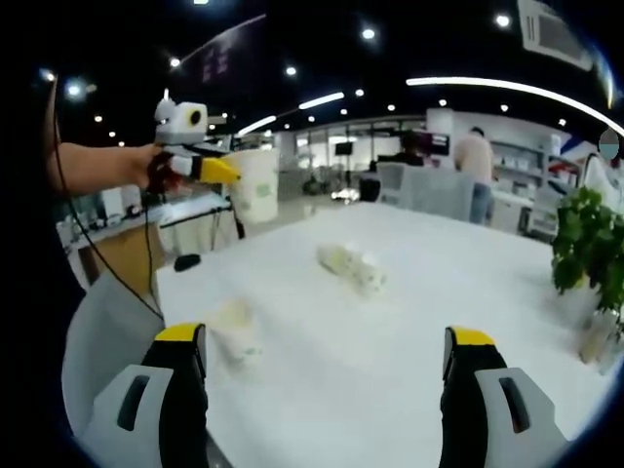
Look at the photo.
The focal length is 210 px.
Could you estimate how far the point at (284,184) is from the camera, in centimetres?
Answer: It's 533.8 centimetres away.
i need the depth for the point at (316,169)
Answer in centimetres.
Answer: It's roughly 599.8 centimetres from the lens.
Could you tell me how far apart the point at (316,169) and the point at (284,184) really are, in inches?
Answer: I get 49.3 inches.
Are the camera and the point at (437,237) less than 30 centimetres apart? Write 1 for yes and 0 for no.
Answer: 0
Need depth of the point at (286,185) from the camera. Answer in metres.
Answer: I'd estimate 5.376 metres.
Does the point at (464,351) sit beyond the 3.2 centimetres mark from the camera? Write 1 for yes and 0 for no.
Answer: 1
